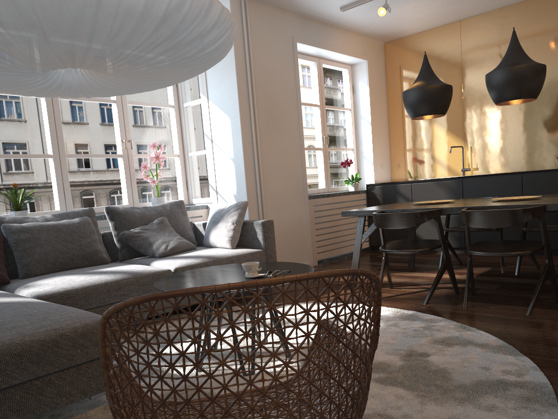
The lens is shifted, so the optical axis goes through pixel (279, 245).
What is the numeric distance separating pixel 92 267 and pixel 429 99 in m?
2.95

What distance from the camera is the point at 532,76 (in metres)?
3.41

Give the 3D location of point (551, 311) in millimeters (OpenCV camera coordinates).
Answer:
(1721, 417, 3048)

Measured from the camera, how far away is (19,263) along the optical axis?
334 cm

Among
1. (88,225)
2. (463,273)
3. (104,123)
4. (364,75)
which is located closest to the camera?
(88,225)

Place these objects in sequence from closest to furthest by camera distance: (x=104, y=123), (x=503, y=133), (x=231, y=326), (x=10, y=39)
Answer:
(x=231, y=326) < (x=10, y=39) < (x=503, y=133) < (x=104, y=123)

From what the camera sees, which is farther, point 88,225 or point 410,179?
point 410,179

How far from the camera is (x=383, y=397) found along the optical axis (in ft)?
6.58

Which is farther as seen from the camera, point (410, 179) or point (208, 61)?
point (410, 179)

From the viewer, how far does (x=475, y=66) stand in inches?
231

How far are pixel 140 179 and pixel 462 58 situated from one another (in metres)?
49.0

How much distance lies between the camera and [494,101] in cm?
365

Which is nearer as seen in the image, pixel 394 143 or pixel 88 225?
pixel 88 225

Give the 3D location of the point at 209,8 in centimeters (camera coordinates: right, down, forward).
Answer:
(-26, -89, 180)

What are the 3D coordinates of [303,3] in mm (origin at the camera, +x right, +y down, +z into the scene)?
(255, -2498, 4963)

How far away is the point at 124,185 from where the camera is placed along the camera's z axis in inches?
722

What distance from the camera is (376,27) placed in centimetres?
594

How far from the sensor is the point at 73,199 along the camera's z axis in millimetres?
49835

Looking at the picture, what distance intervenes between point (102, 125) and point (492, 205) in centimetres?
5243

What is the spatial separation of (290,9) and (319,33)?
23.0 inches

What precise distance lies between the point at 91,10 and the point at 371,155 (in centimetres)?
527

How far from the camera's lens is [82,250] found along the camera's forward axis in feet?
12.0

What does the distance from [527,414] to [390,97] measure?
562 centimetres
